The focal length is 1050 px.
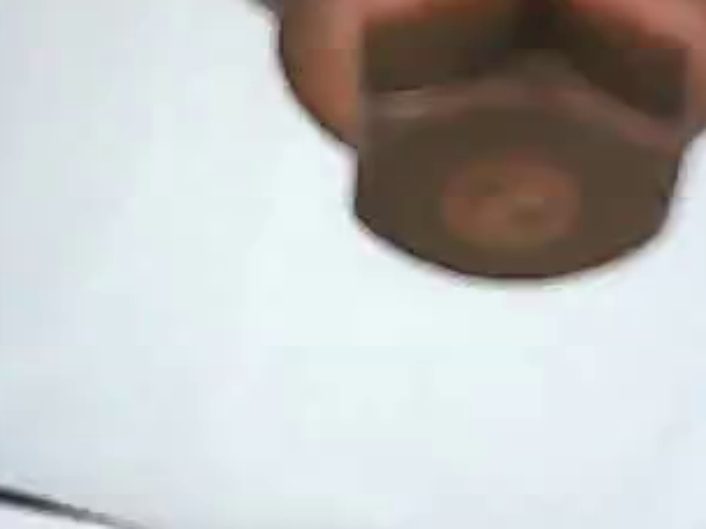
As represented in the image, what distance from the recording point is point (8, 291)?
257mm

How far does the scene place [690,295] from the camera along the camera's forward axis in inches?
11.20

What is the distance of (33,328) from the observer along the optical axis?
0.847ft

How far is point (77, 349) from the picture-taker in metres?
0.260

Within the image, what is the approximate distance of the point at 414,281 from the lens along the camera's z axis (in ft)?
0.902

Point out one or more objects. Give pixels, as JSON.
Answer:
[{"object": "bolt", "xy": [514, 87]}]

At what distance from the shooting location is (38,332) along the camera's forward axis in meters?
0.258
